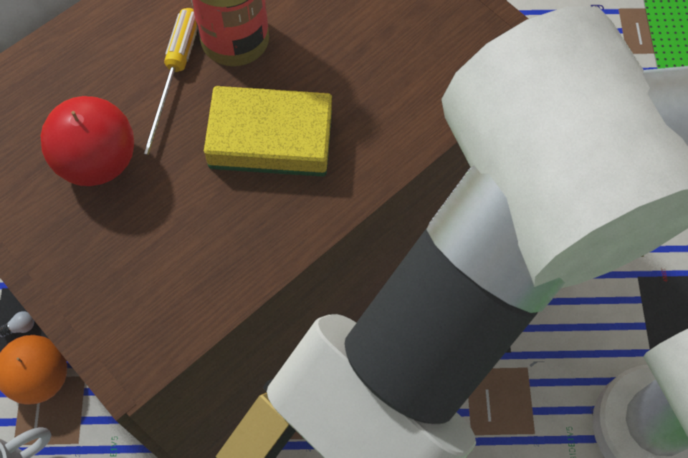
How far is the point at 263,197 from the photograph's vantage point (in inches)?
26.10

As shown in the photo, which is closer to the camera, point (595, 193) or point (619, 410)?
point (595, 193)

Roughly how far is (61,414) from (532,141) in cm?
69.5

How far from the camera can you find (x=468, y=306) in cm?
40.3

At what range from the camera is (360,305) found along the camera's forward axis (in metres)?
0.853

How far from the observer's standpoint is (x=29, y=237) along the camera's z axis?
25.48 inches

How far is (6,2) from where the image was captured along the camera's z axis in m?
1.007

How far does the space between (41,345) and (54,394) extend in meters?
0.055

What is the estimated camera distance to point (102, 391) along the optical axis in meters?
0.601

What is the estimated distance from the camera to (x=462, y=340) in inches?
16.07

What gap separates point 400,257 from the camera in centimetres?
82.9

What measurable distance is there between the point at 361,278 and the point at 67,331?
10.51 inches

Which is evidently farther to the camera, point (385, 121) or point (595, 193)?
point (385, 121)

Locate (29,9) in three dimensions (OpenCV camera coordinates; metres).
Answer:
(-0.376, -0.262, 1.039)

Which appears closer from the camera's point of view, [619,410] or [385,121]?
[385,121]

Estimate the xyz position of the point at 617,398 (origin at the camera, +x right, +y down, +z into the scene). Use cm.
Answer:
(27.9, 17.3, 89.0)

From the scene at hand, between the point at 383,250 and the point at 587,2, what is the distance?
0.563m
